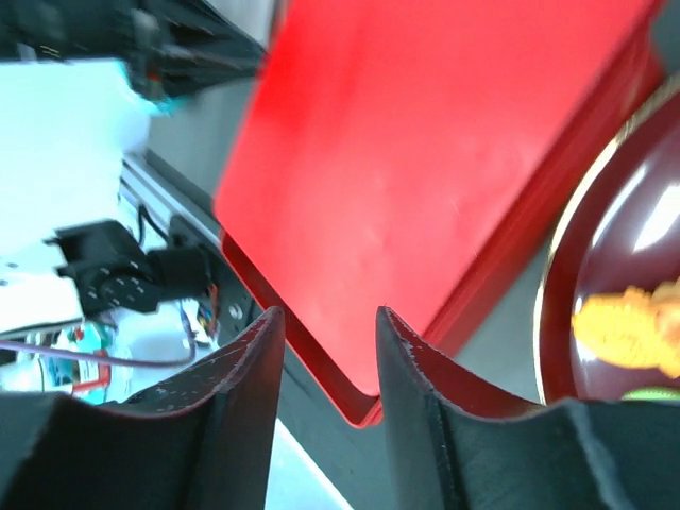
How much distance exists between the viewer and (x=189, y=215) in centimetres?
51.7

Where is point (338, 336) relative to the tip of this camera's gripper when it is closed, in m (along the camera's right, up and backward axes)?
(0.003, -0.026, -0.099)

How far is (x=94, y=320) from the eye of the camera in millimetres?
390

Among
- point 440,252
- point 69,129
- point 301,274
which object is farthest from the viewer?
point 69,129

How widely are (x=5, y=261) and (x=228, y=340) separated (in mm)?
218

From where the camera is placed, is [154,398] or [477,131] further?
[477,131]

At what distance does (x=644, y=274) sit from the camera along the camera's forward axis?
199 millimetres

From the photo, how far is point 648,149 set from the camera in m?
0.190

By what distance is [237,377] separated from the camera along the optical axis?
0.275 feet

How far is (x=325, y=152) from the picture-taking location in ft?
0.810

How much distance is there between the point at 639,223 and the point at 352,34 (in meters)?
0.177

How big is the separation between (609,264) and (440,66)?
12.9 cm

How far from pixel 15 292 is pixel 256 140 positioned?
0.239 m

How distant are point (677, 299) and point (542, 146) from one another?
0.092 meters

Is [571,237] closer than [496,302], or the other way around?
[571,237]

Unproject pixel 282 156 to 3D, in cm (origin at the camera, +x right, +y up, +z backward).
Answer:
(-3.8, 6.7, -27.6)

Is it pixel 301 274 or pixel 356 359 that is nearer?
pixel 356 359

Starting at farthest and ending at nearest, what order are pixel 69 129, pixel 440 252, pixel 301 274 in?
pixel 69 129
pixel 301 274
pixel 440 252

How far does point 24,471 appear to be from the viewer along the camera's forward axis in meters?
0.030

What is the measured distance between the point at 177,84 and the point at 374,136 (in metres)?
0.166

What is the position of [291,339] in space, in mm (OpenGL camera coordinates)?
(-36, -60, -307)

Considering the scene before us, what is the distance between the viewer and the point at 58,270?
363 millimetres

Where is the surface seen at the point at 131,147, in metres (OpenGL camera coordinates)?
(-0.340, 0.181, -0.673)

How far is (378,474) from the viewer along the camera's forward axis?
12.93 inches

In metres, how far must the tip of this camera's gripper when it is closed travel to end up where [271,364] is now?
0.040

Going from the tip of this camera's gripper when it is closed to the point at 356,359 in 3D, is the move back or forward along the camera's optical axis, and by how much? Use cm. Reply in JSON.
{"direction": "forward", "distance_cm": 9.1}

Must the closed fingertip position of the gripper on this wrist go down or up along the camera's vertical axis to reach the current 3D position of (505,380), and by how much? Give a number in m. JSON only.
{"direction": "down", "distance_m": 0.056}
